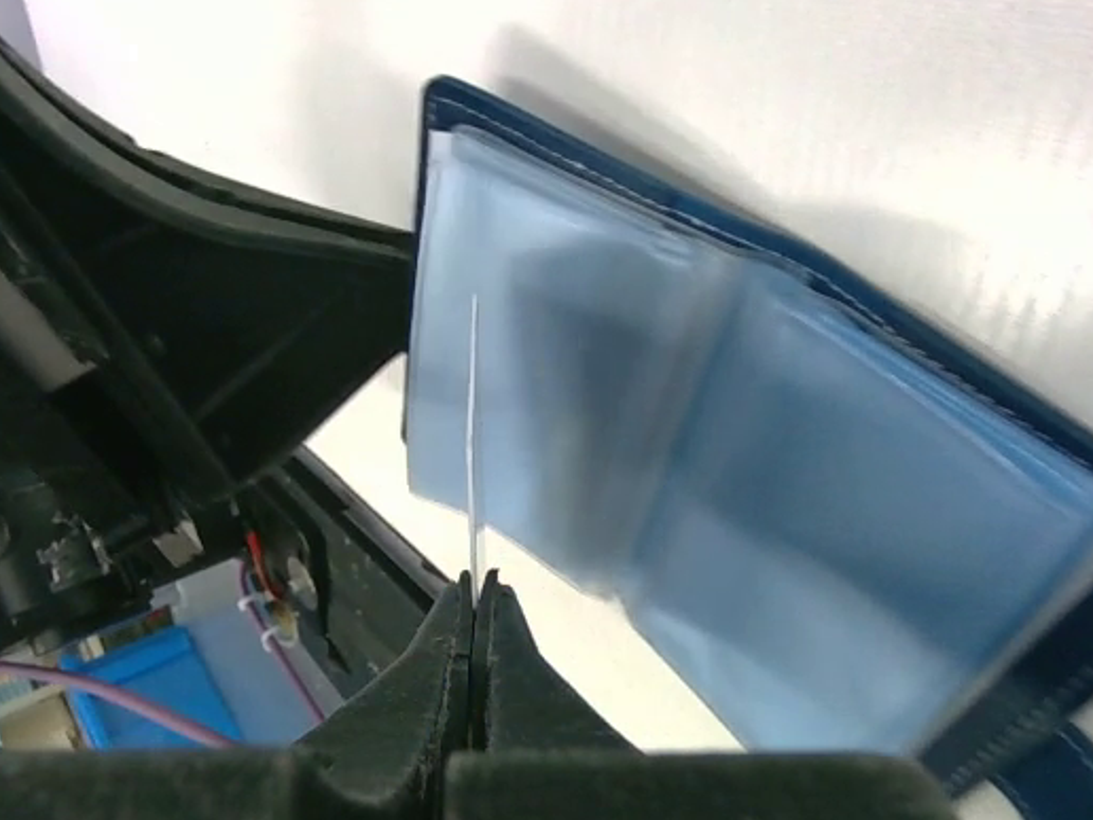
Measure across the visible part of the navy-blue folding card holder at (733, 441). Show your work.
Actual span ≈ 14.0 cm
Edges: (417, 254), (1089, 698)
Span in the image = √((1089 − 417)² + (698 − 254)²) = 805 px
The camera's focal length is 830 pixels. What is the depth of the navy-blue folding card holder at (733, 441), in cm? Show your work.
Depth = focal length × actual span / span in the image = 830 × 14.0 / 805 = 14.4 cm
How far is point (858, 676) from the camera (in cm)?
14.2
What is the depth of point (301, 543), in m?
0.399
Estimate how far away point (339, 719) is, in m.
0.087
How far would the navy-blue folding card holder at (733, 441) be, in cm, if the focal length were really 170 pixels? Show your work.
Depth = focal length × actual span / span in the image = 170 × 14.0 / 805 = 3.0 cm
